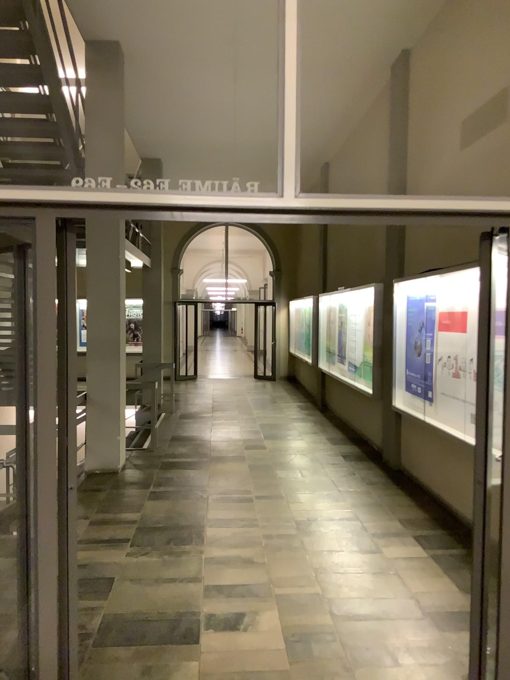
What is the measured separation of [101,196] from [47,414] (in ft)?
2.66

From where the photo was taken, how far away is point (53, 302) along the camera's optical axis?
2.07 m

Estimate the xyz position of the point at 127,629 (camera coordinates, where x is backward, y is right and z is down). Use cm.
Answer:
(-311, -70, 164)

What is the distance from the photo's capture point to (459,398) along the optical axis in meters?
4.69

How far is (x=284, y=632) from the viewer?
10.2 feet

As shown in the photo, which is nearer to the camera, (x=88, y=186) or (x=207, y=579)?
(x=88, y=186)

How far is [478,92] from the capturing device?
4.59 m

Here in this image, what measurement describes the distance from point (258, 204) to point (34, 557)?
147 cm

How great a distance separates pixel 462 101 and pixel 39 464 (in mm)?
4496

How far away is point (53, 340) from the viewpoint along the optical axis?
209 cm

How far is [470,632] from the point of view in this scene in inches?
95.0

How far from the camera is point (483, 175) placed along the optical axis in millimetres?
4559

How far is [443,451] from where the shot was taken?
4926mm

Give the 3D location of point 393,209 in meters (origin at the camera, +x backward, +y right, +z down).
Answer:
(-2.06, 0.51, -0.45)

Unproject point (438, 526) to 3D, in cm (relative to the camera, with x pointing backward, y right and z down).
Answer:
(-472, 155, 162)

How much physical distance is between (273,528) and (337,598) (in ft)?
3.73

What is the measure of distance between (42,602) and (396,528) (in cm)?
336

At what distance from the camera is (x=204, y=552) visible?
162 inches

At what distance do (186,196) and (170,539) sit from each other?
3.21 m
